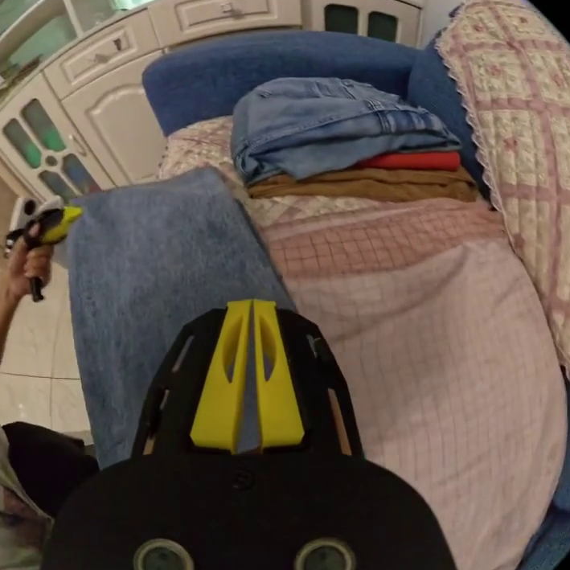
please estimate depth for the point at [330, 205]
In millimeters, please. 478
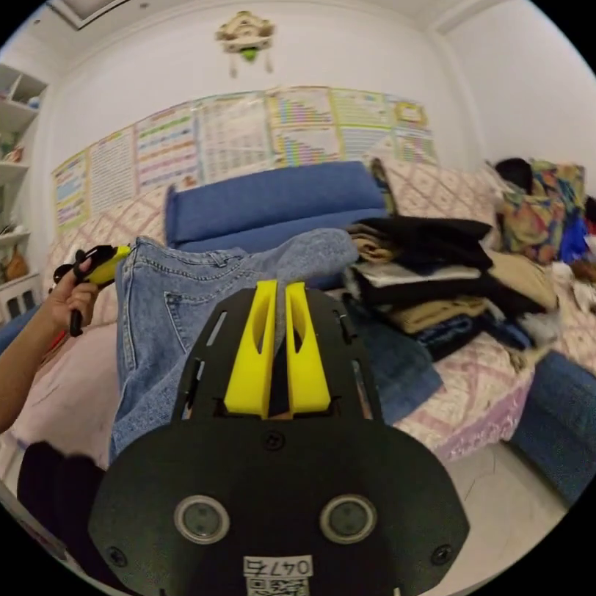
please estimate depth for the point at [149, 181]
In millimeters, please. 1387
